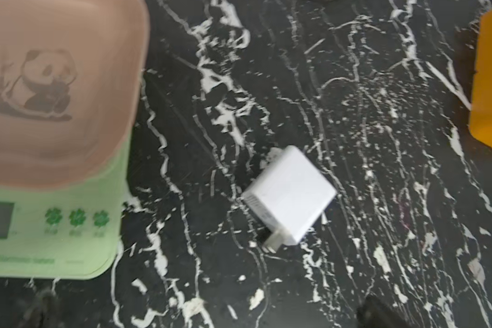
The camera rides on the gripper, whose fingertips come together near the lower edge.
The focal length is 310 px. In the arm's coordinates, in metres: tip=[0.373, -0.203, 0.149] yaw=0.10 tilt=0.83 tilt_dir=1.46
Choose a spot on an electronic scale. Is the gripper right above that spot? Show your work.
Electronic scale: at (4, 237)
Where the gripper would land: (166, 280)
Offset right in the picture: about -0.103 m
Offset up in the picture: about 0.026 m
Picture right, in the arm's axes = (cos(yaw), sin(yaw)) = (cos(0.10), sin(0.10)) = (0.995, 0.100)
Picture up, in the arm's axes = (-sin(yaw), cos(yaw)) = (-0.100, 0.995)
Move = offset right * picture right + offset up * picture up = -0.103 * (0.995, 0.100) + 0.026 * (-0.100, 0.995) = (-0.105, 0.016) m
New position = tip + move = (0.373, -0.203) + (-0.105, 0.016) = (0.268, -0.187) m
Length of the move = sqrt((-0.105)^2 + 0.016^2) = 0.106 m
Lined up (within 0.02 m)? 0.106 >= 0.02, so no
